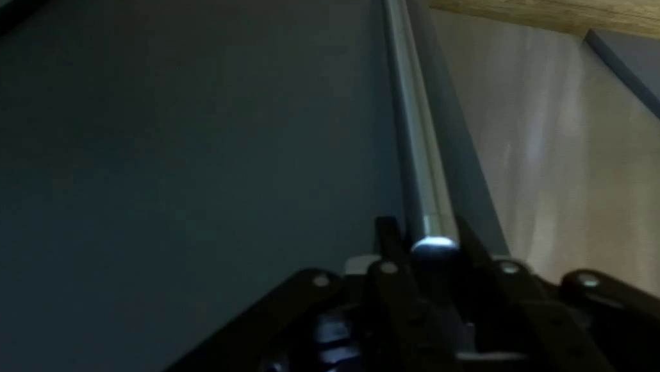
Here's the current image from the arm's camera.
Please tell me the depth of the door at column 207, row 156 as seen from the camera. Roughly is fine.
=> 215 millimetres
Please tell me the depth of the spot at pixel column 610, row 110 as seen from the camera. Roughly is fine.
=> 620 millimetres
Please tell me the depth of the long metal bar handle at column 414, row 111 as seen from the camera. Roughly is fine.
=> 205 millimetres
Please tell me the depth of the spot at pixel column 145, row 48 as seen from the camera. Roughly is fine.
=> 292 millimetres
Please tell me the depth of the spot at pixel column 93, row 169 as seen from the camera. Roughly is fine.
=> 202 millimetres
Please tell me the depth of the spot at pixel column 557, row 210 as seen from the camera. Roughly is fine.
=> 440 millimetres
Which is farther out, the spot at pixel column 607, row 187 or the spot at pixel column 280, row 262?
=> the spot at pixel column 607, row 187
Depth estimate for the spot at pixel column 243, row 150, please. Roughly is fine.
=> 221 millimetres
